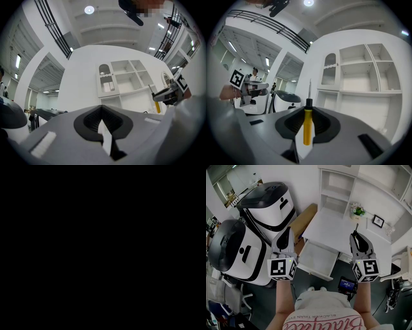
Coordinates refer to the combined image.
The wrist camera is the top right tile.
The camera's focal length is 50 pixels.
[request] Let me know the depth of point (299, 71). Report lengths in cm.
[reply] 351.9
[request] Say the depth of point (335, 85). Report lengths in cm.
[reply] 49.3
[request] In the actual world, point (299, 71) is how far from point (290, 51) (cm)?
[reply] 204.2
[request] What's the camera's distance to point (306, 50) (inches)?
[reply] 87.3
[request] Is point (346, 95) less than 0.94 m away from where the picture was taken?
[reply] Yes.
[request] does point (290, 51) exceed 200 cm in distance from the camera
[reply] No.
